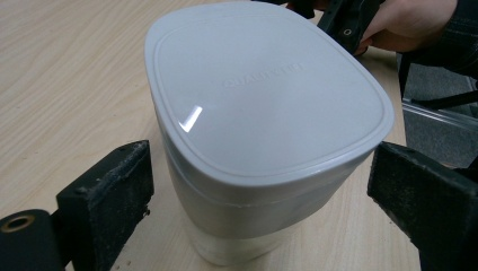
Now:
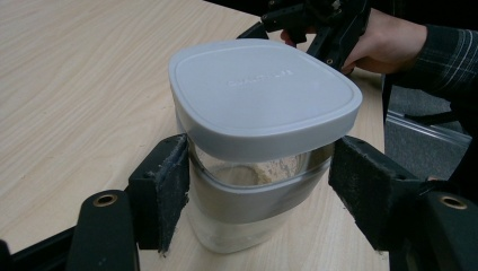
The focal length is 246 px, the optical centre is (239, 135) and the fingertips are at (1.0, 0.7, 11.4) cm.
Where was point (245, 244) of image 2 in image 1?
[250, 255]
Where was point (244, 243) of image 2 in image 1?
[249, 253]
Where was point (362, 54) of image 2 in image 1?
[381, 26]
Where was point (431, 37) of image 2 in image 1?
[462, 3]
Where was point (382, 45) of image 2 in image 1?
[406, 14]
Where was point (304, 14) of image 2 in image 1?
out of view
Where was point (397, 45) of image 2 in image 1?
[423, 14]
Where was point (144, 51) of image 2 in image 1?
[133, 35]
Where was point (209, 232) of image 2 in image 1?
[205, 245]
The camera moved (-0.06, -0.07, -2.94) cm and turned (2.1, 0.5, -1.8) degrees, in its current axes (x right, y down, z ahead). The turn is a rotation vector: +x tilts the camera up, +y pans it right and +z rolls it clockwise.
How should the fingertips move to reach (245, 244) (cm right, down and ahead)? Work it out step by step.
Match in image 1: (250, 255)
Lens distortion: small
Without the rotation = (250, 255) rotated by (-2.1, -0.5, 1.8) degrees = (244, 267)
Shift in y = 267 - 244 = 23 px
Pixels from centre = 267 - 135 = 132 px
Depth = (focal length · move down - pixels from centre · move ahead) / shift = (246 · (-0.07) - 132 · (-2.94)) / 23 = (-17.22 - (-388.08)) / 23 = 370.86 / 23 = 16.1 cm
Right of the camera = (x - centre x) · depth / focal length = (245 - 239) · 16.1 / 246 = 0.4 cm
Down from the camera = (y - centre y) · depth / focal length = (244 - 135) · 16.1 / 246 = 7.1 cm
From the fingertips = (right, down, depth) - fingertips = (0.4, 7.1, 16.1) - (1.0, 0.7, 11.4) = (-0.6, 6.4, 4.7) cm
Would closing now pinch that exact spot? no
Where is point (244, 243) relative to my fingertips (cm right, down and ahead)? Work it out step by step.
Match in image 1: (249, 253)
Lens distortion: small
Without the rotation = (249, 253) rotated by (-2.1, -0.5, 1.8) degrees = (243, 264)
Shift in y = 264 - 243 = 21 px
Pixels from centre = 264 - 135 = 129 px
Depth = (focal length · move down - pixels from centre · move ahead) / shift = (246 · (-0.07) - 129 · (-2.94)) / 21 = (-17.22 - (-379.26)) / 21 = 362.04 / 21 = 17.2 cm
Right of the camera = (x - centre x) · depth / focal length = (244 - 239) · 17.2 / 246 = 0.3 cm
Down from the camera = (y - centre y) · depth / focal length = (243 - 135) · 17.2 / 246 = 7.6 cm
From the fingertips = (right, down, depth) - fingertips = (0.3, 7.6, 17.2) - (1.0, 0.7, 11.4) = (-0.7, 6.9, 5.8) cm
Would closing now pinch that exact spot? no
